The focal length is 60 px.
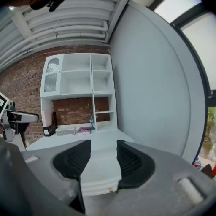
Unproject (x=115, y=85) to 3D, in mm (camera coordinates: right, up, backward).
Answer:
(143, 428, -1164)

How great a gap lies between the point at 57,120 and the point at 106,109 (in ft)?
2.964

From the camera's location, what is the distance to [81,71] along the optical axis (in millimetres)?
758

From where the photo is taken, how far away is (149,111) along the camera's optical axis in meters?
0.536

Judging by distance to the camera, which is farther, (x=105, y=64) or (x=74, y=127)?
(x=105, y=64)

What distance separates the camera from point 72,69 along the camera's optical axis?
909mm

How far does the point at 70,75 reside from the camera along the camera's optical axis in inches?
30.83

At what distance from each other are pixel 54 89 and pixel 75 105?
434 mm

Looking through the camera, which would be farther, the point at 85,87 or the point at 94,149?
the point at 85,87

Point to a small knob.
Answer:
(110,190)

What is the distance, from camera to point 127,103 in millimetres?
854

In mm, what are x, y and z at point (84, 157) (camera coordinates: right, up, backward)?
(-37, -81, -85)

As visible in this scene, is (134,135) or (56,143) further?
(134,135)

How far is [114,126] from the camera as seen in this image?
0.908 meters

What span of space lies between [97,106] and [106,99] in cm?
21.0

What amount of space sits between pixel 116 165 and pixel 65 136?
639 millimetres

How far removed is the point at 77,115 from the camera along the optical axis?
1009mm

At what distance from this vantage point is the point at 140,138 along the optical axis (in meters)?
0.641
